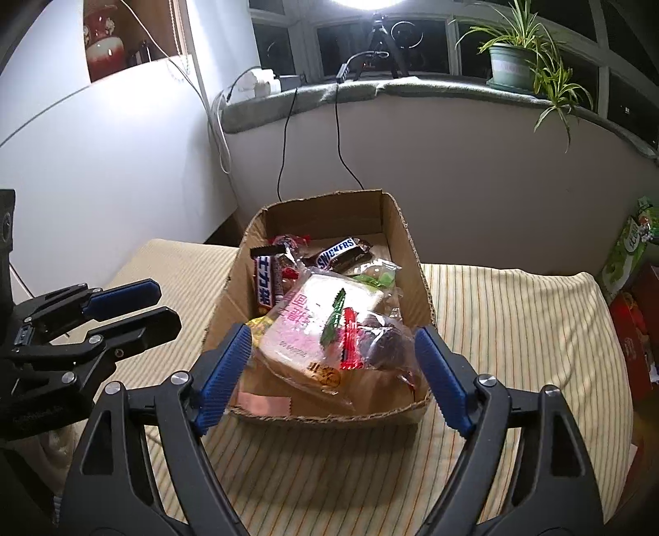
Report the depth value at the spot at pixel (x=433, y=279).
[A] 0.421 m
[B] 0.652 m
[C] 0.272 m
C

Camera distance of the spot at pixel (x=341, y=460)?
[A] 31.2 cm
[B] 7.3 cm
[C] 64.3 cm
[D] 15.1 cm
D

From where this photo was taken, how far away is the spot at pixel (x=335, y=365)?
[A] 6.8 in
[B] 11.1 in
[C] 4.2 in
A

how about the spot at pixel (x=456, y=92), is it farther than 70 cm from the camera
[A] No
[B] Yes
A

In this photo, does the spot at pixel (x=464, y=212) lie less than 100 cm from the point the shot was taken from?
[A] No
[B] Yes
B

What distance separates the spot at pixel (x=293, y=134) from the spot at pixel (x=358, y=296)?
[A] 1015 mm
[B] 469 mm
B

